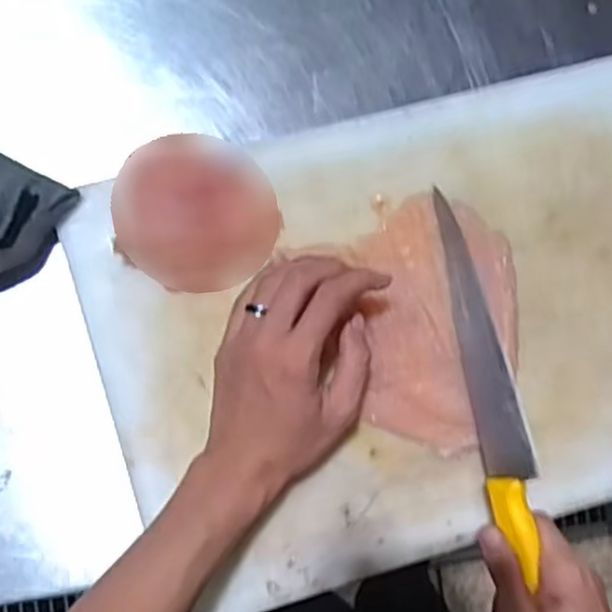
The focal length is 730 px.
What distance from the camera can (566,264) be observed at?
52.1 cm

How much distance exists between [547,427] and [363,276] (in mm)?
184

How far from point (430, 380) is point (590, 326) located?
125 millimetres

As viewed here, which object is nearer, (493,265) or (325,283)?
(325,283)

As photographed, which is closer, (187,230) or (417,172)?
(187,230)

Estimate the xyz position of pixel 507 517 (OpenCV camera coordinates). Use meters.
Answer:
(0.129, 0.135, 0.451)

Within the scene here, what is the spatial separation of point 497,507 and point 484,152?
240 mm

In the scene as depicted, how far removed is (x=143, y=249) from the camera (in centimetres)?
46.4

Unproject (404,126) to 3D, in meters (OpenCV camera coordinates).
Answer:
(0.067, -0.120, 0.515)

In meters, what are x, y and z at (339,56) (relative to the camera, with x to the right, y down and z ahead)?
(0.023, -0.168, 0.525)

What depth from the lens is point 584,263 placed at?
1.710ft

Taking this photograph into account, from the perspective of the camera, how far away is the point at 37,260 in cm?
47.4

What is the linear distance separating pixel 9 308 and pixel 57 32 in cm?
18.4

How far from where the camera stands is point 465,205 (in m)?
0.508

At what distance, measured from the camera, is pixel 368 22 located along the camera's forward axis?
528 mm

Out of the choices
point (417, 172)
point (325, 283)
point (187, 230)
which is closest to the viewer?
point (325, 283)

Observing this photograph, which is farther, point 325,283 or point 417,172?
point 417,172

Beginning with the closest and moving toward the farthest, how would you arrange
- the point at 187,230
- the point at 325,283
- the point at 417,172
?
the point at 325,283
the point at 187,230
the point at 417,172

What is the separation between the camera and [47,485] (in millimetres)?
473

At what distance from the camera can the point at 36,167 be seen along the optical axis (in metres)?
0.482

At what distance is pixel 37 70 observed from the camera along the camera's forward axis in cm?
50.1

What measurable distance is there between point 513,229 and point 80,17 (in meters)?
0.322
